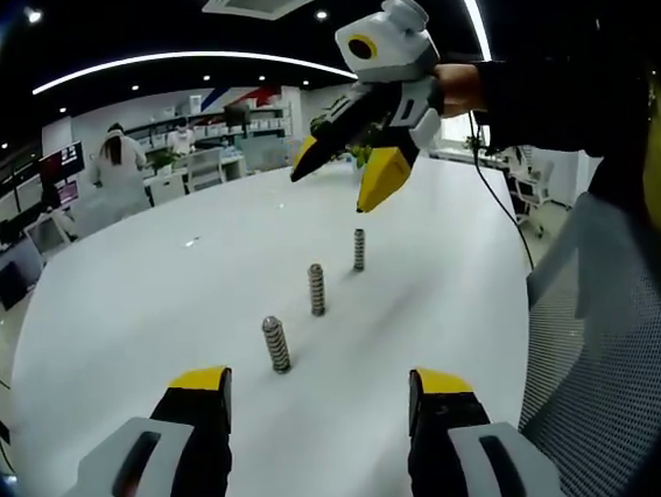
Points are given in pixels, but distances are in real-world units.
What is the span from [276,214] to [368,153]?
0.42 meters

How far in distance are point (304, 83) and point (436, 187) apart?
22.863 ft

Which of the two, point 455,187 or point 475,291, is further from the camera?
point 455,187

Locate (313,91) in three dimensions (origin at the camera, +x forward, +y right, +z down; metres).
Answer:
(6.065, -0.473, -4.509)

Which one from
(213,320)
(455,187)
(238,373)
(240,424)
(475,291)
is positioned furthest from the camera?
(455,187)

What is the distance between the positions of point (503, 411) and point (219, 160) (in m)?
3.29

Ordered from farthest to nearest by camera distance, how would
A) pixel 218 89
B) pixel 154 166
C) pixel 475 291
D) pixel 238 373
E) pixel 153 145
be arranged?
pixel 218 89, pixel 153 145, pixel 154 166, pixel 475 291, pixel 238 373

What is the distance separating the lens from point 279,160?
2.93 m

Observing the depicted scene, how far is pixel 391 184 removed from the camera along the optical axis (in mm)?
163

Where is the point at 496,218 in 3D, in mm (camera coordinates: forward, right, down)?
(526, 422, -79)

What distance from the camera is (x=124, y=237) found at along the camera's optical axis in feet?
1.80

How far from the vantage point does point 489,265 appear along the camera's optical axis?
0.33 m

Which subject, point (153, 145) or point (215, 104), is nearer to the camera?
point (153, 145)

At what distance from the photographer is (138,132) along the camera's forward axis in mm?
3517

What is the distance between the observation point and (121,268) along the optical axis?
14.61 inches

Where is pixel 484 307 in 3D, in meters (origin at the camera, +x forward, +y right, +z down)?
(0.250, 0.185, 0.069)

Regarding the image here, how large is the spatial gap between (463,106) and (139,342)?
0.44 metres

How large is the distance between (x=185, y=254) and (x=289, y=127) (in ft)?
21.55

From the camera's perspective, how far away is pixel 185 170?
8.445 ft

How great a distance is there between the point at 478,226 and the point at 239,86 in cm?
671.1

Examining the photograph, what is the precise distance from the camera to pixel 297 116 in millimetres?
6205

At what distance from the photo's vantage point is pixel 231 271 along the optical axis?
35.2 centimetres
